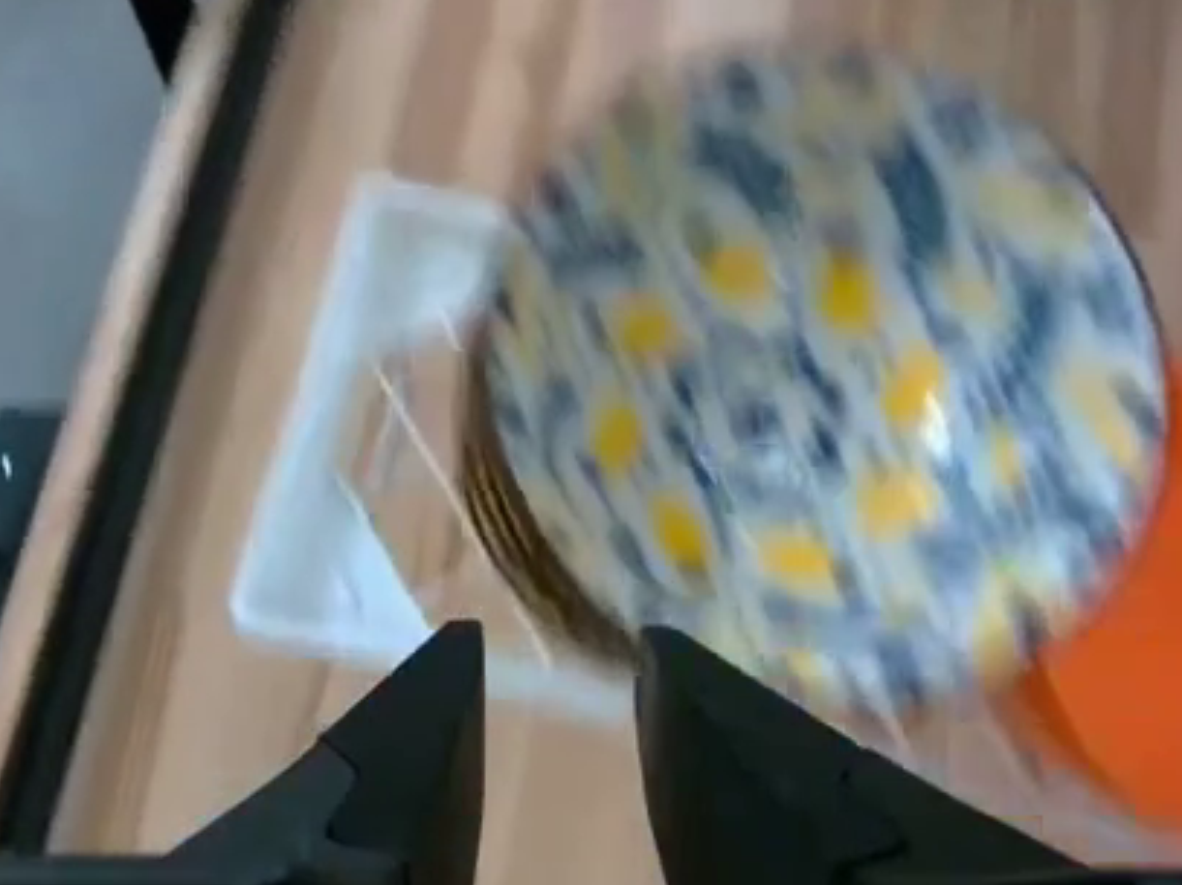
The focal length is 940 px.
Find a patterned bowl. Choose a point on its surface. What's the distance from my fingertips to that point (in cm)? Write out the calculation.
Where the fingertips would meet: pixel (580, 675), depth ≈ 11.0 cm
Patterned bowl: pixel (823, 355), depth ≈ 19.9 cm
Forward = object depth - fingertip depth = 19.9 - 11.0 = 8.9 cm
Right of the fingertips ≈ 6.0 cm
Down from the fingertips ≈ -5.2 cm
Total distance = √(forward² + right² + down²) = √(8.9² + 6.0² + (-5.2)²) = 11.9 cm
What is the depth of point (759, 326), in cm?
20.0
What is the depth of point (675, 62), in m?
0.465
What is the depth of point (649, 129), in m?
0.199
